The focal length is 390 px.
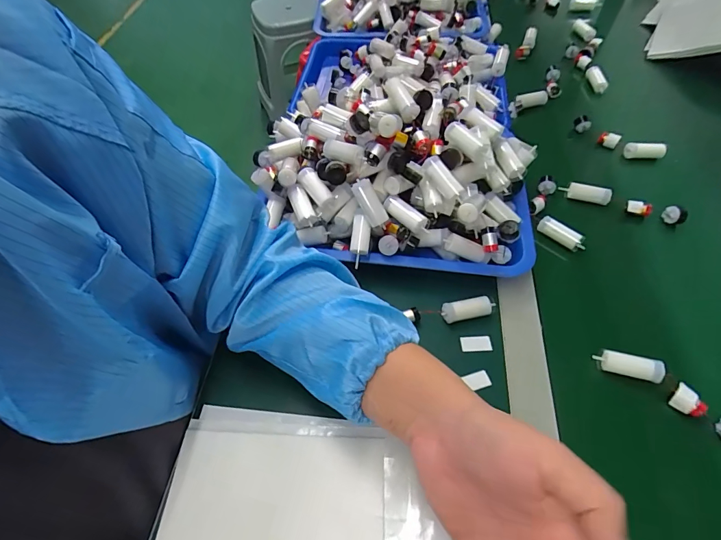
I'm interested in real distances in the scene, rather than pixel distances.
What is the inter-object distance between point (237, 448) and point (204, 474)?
0.106ft

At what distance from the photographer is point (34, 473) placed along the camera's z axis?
216 mm

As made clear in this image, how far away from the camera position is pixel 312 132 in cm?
46.4

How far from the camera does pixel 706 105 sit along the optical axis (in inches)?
28.58

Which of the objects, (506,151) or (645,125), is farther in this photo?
(645,125)

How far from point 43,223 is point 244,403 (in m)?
0.244

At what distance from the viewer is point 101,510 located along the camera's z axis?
10.53 inches

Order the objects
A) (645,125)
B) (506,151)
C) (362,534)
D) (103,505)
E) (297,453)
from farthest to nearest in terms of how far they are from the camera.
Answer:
(645,125), (506,151), (297,453), (362,534), (103,505)

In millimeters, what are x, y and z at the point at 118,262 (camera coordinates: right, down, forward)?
(-139, -4, 226)

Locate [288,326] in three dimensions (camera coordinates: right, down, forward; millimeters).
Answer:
(-57, 45, 317)

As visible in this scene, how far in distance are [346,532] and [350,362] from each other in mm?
149

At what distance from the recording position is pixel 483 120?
0.422 meters

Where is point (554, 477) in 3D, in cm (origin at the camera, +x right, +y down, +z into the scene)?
(10.2, 10.9, 20.7)

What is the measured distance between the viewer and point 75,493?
244 mm

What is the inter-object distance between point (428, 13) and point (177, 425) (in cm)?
80.5

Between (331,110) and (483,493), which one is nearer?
(483,493)

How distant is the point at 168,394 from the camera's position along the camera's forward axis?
311 mm

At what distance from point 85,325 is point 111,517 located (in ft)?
0.518

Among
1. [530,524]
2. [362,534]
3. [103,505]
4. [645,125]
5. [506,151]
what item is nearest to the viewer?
[530,524]

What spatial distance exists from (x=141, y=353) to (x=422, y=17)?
31.25 inches

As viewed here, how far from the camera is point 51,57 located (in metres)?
0.194

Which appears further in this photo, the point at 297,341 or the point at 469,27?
the point at 469,27

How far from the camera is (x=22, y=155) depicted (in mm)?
183
